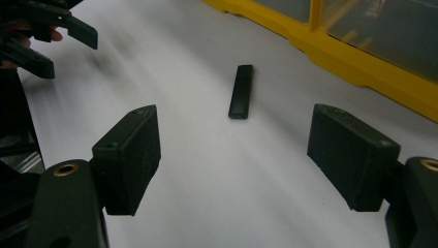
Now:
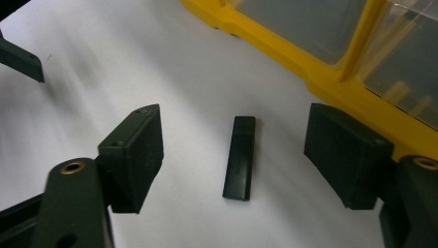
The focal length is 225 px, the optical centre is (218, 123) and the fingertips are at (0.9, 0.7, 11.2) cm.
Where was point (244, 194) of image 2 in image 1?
[243, 111]
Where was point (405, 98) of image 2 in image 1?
[354, 38]
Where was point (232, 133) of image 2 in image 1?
[236, 77]
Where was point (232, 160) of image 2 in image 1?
[235, 92]
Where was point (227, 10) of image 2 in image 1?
out of view
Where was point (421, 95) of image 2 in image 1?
[366, 36]
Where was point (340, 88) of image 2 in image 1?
[311, 36]
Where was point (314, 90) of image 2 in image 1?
[294, 42]
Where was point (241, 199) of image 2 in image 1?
[241, 116]
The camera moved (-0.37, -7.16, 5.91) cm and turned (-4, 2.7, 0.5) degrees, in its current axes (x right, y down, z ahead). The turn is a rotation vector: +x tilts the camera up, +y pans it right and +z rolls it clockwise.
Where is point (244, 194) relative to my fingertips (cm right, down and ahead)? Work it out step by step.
Match in image 1: (243, 111)
Lens distortion: small
Without the rotation = (243, 111) rotated by (4, -2.7, -0.5) degrees = (232, 95)
Shift in y = 95 - 194 = -99 px
Pixels from centre = 95 - 123 = -28 px
Depth = (focal length × move down - pixels from centre × move ahead) / shift = (225 × (-7.16) - (-28) × 5.91) / (-99) = (-1611 - (-165.48)) / (-99) = -1445.52 / (-99) = 14.6 cm
Right of the camera = (x - centre x) × depth / focal length = (244 - 218) × 14.6 / 225 = 1.7 cm
Down from the camera = (y - centre y) × depth / focal length = (194 - 123) × 14.6 / 225 = 4.6 cm
Offset = (right, down, depth) - fingertips = (1.7, 4.6, 14.6) - (0.9, 0.7, 11.2) = (0.8, 3.9, 3.4) cm
Would the fingertips close on that exact spot? no
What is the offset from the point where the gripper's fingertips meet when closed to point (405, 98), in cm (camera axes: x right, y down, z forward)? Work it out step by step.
Match in image 1: (354, 38)
Lens distortion: small
Without the rotation = (354, 38) rotated by (4, -2.7, -0.5) degrees = (343, 21)
Shift in y = 21 - 98 = -77 px
Pixels from centre = 21 - 123 = -102 px
Depth = (focal length × move down - pixels from centre × move ahead) / shift = (225 × (-7.16) - (-102) × 5.91) / (-77) = (-1611 - (-602.82)) / (-77) = -1008.18 / (-77) = 13.1 cm
Right of the camera = (x - centre x) × depth / focal length = (405 - 218) × 13.1 / 225 = 10.9 cm
Down from the camera = (y - centre y) × depth / focal length = (98 - 123) × 13.1 / 225 = -1.5 cm
Offset = (right, down, depth) - fingertips = (10.9, -1.5, 13.1) - (0.9, 0.7, 11.2) = (10.0, -2.2, 1.9) cm
Would the fingertips close on that exact spot? no
